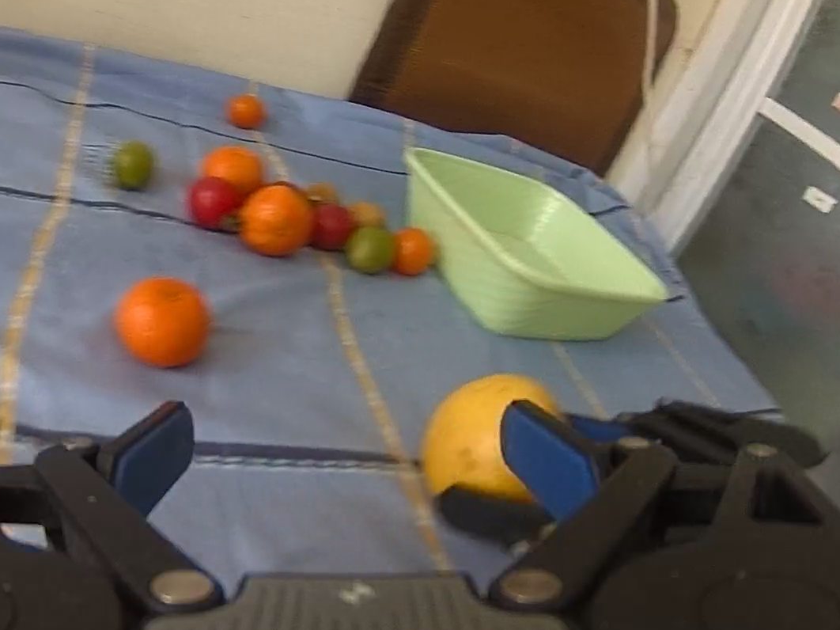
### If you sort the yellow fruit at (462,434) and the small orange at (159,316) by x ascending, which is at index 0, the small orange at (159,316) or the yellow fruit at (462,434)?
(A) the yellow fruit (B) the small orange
(B)

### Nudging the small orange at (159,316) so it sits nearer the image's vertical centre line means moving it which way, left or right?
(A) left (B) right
(B)

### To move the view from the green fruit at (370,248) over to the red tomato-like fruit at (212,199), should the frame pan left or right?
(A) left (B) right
(A)

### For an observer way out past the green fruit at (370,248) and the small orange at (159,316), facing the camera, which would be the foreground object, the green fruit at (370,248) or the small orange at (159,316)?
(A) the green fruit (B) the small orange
(A)

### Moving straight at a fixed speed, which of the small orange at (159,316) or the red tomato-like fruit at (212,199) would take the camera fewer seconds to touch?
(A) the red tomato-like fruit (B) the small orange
(B)

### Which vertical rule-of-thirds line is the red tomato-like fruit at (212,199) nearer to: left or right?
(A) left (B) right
(A)

